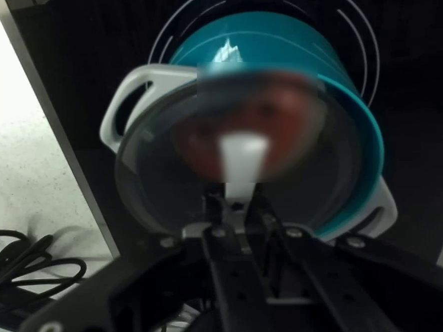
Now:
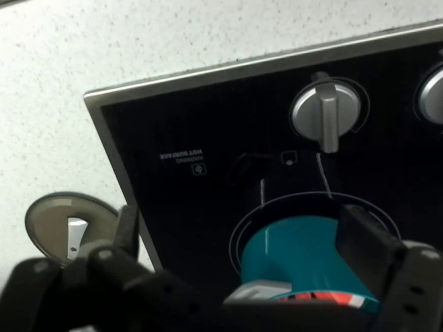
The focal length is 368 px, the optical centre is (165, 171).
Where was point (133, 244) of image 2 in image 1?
on the gripper
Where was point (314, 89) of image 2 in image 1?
out of view
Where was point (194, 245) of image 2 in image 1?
[99, 86]
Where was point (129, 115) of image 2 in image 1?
out of view
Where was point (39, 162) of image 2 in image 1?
out of view
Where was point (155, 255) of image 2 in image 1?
[50, 107]
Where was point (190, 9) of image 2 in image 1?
out of view
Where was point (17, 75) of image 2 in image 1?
out of view
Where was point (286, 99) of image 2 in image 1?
out of view
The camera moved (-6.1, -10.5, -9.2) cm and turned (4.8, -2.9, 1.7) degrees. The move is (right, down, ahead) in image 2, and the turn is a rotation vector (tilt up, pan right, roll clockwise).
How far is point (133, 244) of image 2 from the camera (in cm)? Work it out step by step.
Same point in image 1: it moves with the camera, so can't triangulate
Depth by eye: about 13.1 cm
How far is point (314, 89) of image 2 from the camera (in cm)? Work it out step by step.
Same point in image 1: out of view, so can't triangulate
Depth by eye: about 23.5 cm
